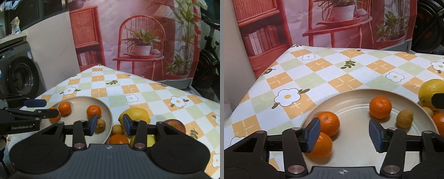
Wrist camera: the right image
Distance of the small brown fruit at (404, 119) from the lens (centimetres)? 21.7 cm
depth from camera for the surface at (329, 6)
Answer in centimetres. 72.8 cm
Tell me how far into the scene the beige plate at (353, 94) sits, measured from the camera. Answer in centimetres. 27.6 cm
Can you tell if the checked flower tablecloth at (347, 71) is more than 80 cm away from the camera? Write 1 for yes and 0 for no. 0
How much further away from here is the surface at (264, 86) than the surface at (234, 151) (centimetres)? 28.5 cm
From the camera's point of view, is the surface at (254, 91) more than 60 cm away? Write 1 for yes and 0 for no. 0
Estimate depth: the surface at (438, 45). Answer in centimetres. 114.0 cm
